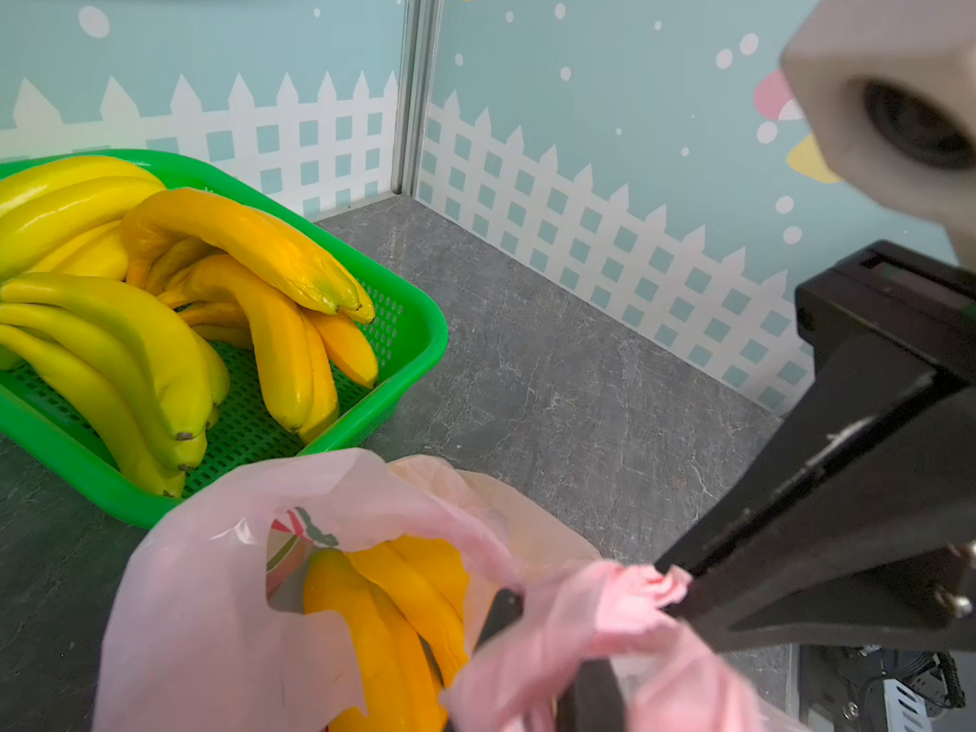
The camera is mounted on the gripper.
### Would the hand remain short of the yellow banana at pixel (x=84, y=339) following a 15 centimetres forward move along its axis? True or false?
True.

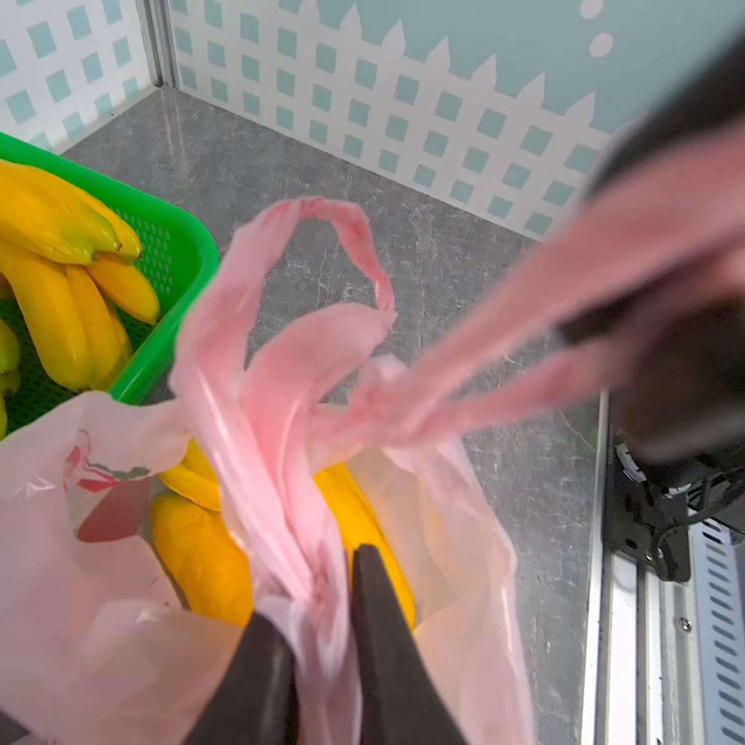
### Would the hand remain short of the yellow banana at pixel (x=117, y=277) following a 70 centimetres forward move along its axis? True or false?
False.

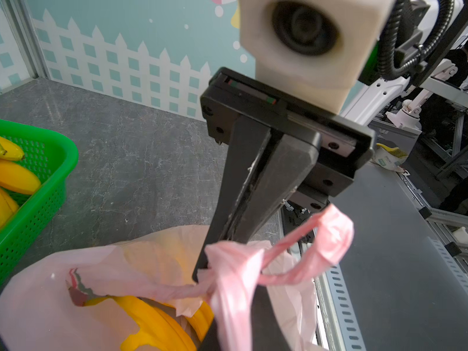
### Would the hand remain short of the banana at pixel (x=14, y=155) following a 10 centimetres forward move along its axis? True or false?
True.

